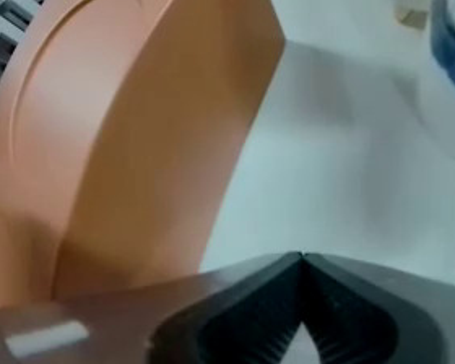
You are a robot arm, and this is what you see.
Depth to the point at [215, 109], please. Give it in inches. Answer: 4.1 in
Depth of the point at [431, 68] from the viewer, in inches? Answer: 2.0 in
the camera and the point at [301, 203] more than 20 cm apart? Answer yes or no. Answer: no
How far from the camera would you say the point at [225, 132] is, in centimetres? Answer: 11.4 cm
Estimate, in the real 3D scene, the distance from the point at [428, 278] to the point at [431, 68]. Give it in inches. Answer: 3.5 in
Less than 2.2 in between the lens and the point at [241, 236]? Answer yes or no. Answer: no
